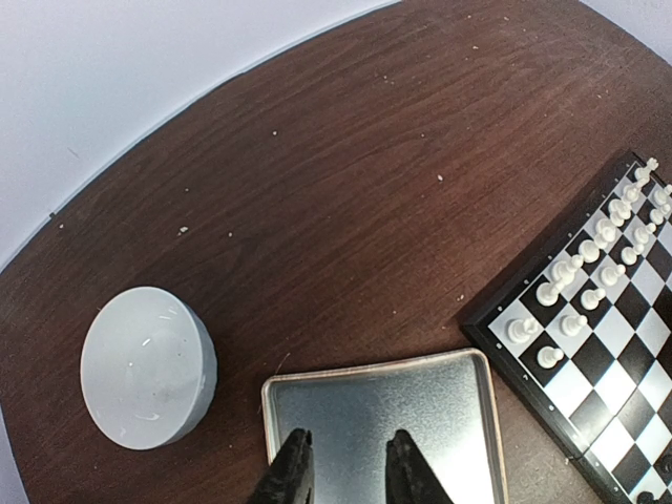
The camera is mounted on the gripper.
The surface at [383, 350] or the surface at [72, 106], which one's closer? The surface at [383, 350].
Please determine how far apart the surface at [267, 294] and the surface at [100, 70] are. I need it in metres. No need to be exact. 0.34m.
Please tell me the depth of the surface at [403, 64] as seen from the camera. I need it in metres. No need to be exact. 0.38m.
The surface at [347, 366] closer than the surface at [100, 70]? Yes.
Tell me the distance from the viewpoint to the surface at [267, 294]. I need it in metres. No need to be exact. 0.29m.
